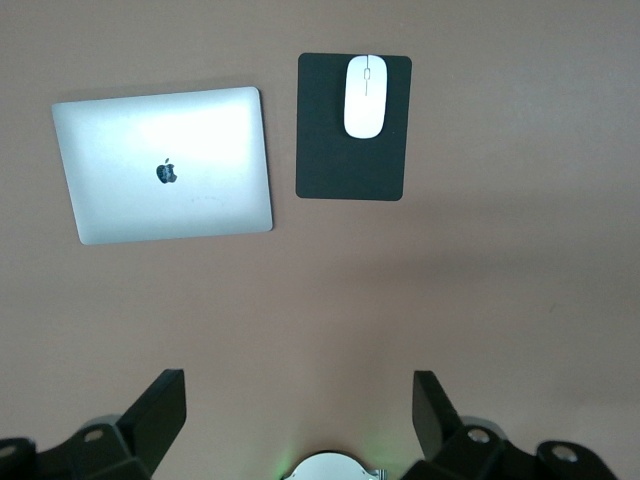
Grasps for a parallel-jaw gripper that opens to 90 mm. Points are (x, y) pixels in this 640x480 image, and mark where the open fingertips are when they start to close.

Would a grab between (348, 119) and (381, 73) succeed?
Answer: No

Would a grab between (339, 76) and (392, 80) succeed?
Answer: Yes

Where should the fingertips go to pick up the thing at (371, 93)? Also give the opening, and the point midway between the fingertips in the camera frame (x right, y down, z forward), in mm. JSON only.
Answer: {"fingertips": [[338, 97], [391, 99]], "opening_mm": 77, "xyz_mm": [61, -213, 565]}

